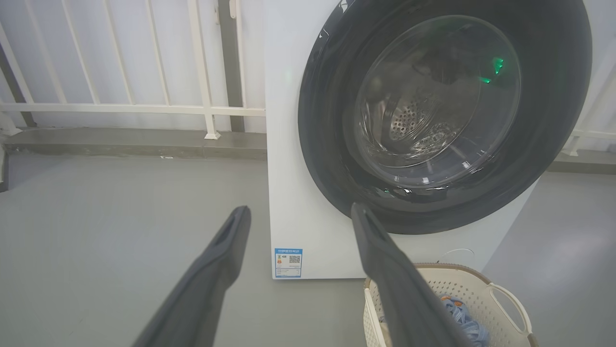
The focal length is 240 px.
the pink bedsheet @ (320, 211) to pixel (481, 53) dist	can't see any pink bedsheet
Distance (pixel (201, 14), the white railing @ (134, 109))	23.1 inches
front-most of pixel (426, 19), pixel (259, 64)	pixel (426, 19)
